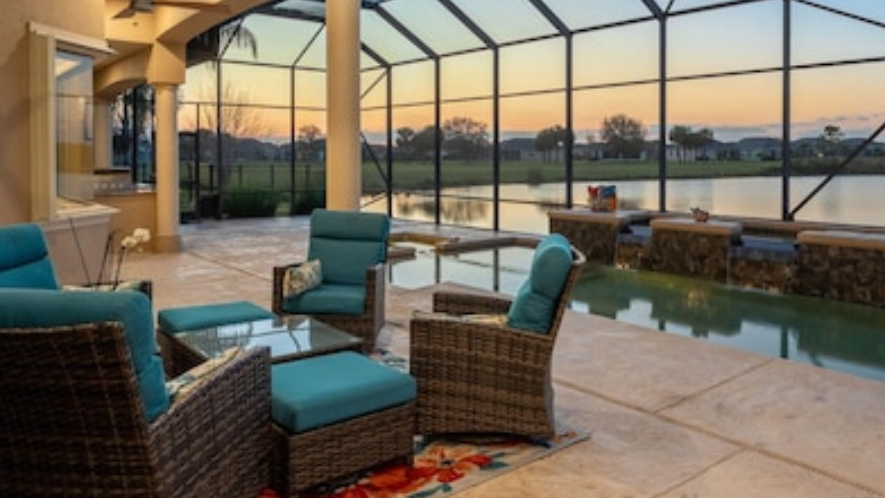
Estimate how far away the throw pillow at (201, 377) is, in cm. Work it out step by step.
Edges: (167, 392), (242, 352)
True size ≈ 30.3 cm
Size in the image = √((242 − 167)² + (392 − 352)²) = 85 px
Focal length ≈ 680 px
Depth = focal length × true size ÷ size in the image = 680 × 30.3 ÷ 85 = 242.4 cm
